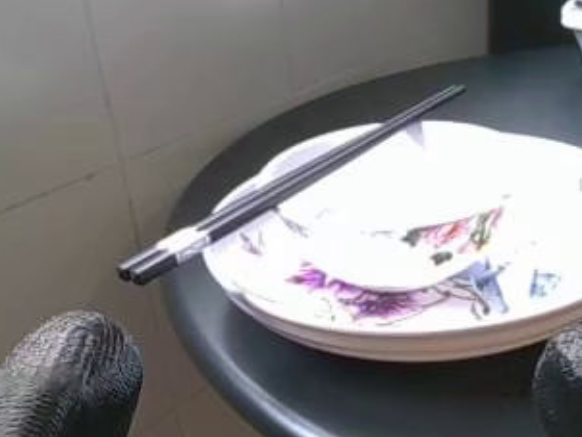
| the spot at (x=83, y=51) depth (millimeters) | 551 |
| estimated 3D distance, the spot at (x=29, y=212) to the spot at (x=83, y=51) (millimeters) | 119 |
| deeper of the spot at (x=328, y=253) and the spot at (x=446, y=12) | spot at (x=446, y=12) |
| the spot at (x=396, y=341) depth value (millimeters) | 305 |
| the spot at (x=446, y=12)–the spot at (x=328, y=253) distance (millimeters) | 575 |
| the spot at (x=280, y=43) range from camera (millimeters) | 696 |
